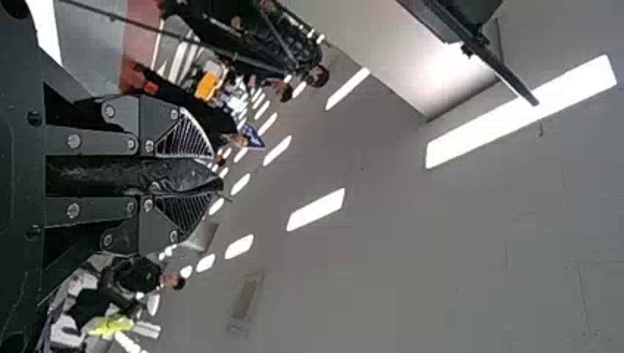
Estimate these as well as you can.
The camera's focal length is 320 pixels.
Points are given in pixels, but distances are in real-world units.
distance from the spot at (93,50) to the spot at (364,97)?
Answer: The distance is about 314 cm.
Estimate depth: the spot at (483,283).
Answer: Roughly 169 cm.
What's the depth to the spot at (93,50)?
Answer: Roughly 259 cm from the viewpoint.
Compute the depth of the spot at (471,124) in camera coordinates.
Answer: I'd say 240 cm.
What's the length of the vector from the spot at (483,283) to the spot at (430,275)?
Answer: 36 cm
